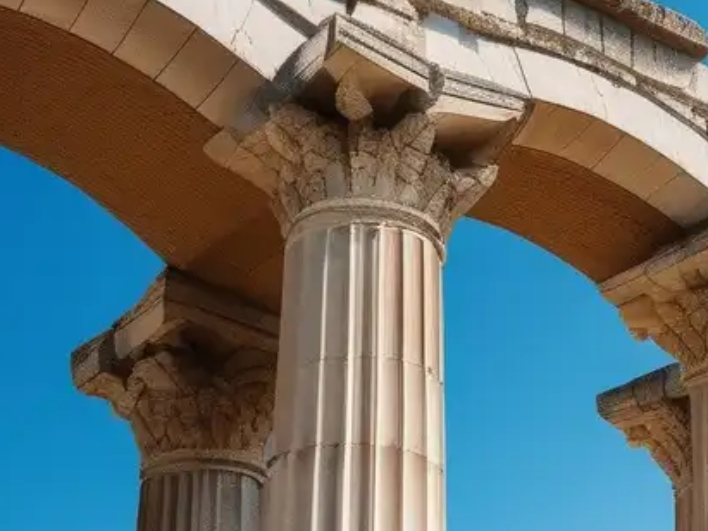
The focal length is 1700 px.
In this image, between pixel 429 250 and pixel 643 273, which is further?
pixel 643 273

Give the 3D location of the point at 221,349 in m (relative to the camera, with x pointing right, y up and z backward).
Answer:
(-2.09, -1.32, -26.97)

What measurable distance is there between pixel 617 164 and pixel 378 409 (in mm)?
7258

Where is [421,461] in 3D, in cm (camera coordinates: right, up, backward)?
(77, -224, -1942)

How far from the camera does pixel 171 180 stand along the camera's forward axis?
24617mm

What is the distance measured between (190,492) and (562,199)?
7361 millimetres

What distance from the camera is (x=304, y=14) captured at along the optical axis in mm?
21914

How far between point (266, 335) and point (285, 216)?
6.05m

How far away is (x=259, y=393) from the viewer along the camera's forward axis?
27.2 meters

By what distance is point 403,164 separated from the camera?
20.9 meters

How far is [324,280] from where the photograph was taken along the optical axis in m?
20.3

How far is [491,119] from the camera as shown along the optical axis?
2151 cm

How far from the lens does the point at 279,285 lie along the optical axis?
27.1 metres

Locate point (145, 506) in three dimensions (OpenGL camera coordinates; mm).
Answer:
(-3313, -3822, -27055)

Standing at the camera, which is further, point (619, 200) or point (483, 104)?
point (619, 200)

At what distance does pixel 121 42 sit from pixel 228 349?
22.8 feet

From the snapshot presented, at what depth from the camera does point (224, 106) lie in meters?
21.7

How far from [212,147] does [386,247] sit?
9.58ft

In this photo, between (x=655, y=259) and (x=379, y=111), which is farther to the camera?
(x=655, y=259)

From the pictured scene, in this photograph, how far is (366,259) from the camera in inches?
803

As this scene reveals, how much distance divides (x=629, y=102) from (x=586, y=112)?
37.3 inches
